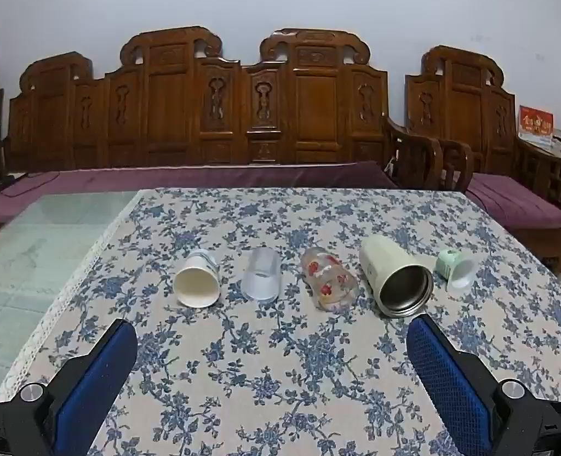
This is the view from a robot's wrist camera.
(1) How far is the white paper cup at pixel (197, 279) from where the picture was taken?
Options: 300 millimetres | 770 millimetres | 481 millimetres
Solution: 481 millimetres
(2) Please report the distance between the lens and the small green-and-white cup at pixel (455, 268).
Options: 1058 millimetres | 522 millimetres | 4341 millimetres | 2143 millimetres
Solution: 522 millimetres
(3) Estimate depth: the carved wooden bench at pixel (218, 126).
Options: 313 millimetres | 689 millimetres | 1515 millimetres
Solution: 1515 millimetres
(4) What distance is the blue-flowered tablecloth at pixel (273, 372) from the camera at?
Options: 627 millimetres | 242 millimetres | 1009 millimetres | 389 millimetres
Solution: 389 millimetres
(5) Compute the depth of pixel (192, 263) in camera coordinates.
Options: 346 millimetres | 487 millimetres
Solution: 487 millimetres
(6) Is pixel (262, 336) nearer the camera than pixel (363, 23), or is it the reverse?
Options: pixel (363, 23) | pixel (262, 336)
Solution: pixel (262, 336)
(7) Depth to pixel (491, 213), please.
Options: 2306 millimetres | 1066 millimetres | 1568 millimetres
Solution: 1066 millimetres
